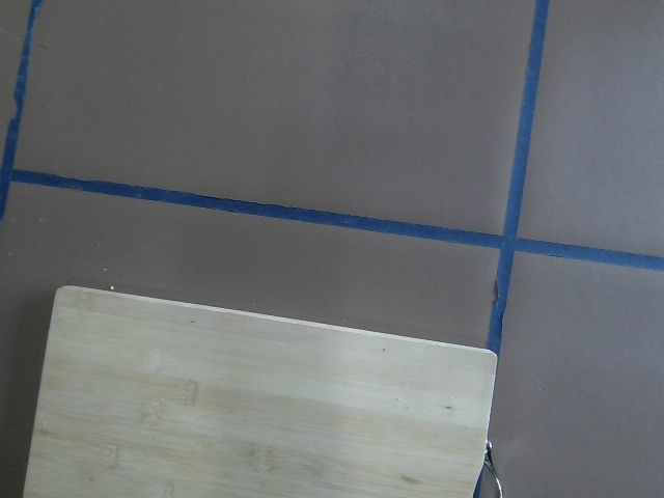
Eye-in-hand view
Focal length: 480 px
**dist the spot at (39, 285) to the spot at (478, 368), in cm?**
34.6 centimetres.

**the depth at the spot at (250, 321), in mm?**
359 millimetres.

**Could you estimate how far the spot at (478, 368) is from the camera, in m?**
0.350 metres.

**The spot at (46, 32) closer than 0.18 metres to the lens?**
No.

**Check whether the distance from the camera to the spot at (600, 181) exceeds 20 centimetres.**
Yes.

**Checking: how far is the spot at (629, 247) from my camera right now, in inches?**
14.1 inches.

